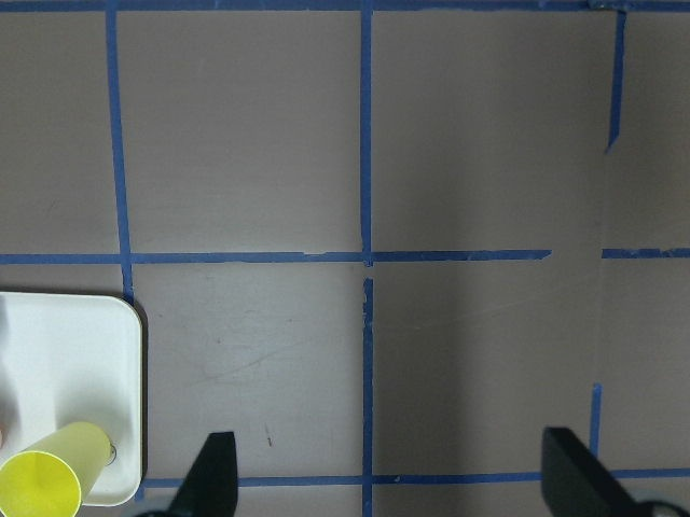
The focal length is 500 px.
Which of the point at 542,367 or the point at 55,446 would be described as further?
the point at 542,367

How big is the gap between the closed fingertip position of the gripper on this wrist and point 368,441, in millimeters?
393

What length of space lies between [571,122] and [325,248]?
0.897 ft

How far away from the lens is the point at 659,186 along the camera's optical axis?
1.647 ft

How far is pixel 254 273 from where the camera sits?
0.51m

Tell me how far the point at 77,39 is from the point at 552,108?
1.516 ft

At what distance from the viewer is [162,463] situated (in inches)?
20.78

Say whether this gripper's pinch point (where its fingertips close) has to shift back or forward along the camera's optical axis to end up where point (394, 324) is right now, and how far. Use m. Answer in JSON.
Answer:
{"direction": "forward", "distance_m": 0.354}

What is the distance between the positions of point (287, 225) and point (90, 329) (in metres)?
0.23

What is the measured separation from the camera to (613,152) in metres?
0.50

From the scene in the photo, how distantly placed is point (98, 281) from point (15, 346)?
0.11m

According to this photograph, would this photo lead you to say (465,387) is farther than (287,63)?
Yes

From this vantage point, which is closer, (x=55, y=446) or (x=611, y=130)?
(x=55, y=446)

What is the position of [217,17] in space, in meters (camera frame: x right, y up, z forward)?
(-0.124, 0.230, 0.473)

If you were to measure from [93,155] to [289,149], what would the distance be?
7.52 inches

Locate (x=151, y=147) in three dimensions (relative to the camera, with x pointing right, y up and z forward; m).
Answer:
(-0.192, 0.111, 0.487)

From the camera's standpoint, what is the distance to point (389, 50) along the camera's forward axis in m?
0.48

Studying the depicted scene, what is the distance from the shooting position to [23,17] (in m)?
0.47

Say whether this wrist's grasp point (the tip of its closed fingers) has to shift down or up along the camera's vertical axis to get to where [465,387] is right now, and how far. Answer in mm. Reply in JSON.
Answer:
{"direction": "down", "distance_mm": 75}

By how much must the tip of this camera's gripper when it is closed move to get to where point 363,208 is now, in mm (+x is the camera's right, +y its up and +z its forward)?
(3, 109, 338)

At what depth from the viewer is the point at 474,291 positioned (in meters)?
0.51

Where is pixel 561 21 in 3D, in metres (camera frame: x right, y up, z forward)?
(0.205, 0.231, 0.479)

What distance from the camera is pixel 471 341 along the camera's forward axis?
518 mm

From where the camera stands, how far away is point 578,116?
0.49 metres

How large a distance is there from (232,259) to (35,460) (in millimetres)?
269
